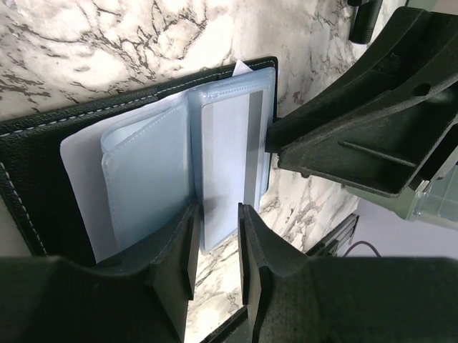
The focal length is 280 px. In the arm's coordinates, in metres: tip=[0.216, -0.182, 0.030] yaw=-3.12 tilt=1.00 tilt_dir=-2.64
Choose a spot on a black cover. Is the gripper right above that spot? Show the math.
Black cover: pixel (36, 189)
Going straight down, the gripper lands at: (211, 207)
Gap right in the image ~ -0.071 m
Gap up in the image ~ 0.042 m
Image right, in the arm's axes = (cos(yaw), sin(yaw)) = (cos(-3.12), sin(-3.12)) = (-1.000, -0.022)
Image up, in the arm's axes = (-sin(yaw), cos(yaw)) = (0.022, -1.000)
Move = gap right * image right + gap up * image up = -0.071 * (-1.000, -0.022) + 0.042 * (0.022, -1.000) = (0.072, -0.040) m
Goal = tip + move = (0.216, -0.182) + (0.072, -0.040) = (0.288, -0.222) m
Distance to move = sqrt(0.072**2 + (-0.040)**2) = 0.082 m
Lined up (within 0.02 m)? 0.082 >= 0.02, so no
